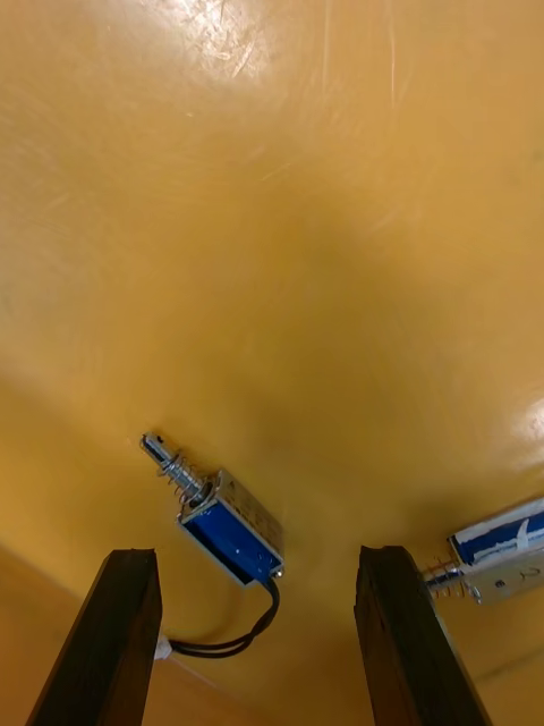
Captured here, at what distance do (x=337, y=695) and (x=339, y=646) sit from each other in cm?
2.7

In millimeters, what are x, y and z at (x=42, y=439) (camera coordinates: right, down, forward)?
(-61, 24, 123)

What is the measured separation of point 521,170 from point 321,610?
14.0 cm

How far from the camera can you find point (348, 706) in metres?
0.164

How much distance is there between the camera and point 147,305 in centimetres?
10.8

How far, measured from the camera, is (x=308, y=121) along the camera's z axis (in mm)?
93

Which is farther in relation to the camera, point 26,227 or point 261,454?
point 261,454

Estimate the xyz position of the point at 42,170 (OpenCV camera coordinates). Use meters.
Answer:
(-0.048, -0.040, 0.097)

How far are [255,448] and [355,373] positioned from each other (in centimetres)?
3.4

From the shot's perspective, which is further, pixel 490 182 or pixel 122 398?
pixel 122 398

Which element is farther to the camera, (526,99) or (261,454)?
(261,454)

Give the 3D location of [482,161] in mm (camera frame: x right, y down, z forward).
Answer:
(48, -41, 96)

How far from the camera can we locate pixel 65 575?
14.1 centimetres

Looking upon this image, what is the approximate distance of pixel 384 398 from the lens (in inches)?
4.60

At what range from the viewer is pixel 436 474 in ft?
0.412

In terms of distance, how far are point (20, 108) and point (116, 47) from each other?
2.4 centimetres

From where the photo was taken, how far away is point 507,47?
88 mm

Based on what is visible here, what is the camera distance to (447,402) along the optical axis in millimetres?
117

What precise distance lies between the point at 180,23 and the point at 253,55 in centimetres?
1.5

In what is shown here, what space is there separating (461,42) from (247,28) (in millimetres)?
43

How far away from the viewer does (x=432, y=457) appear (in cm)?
12.3
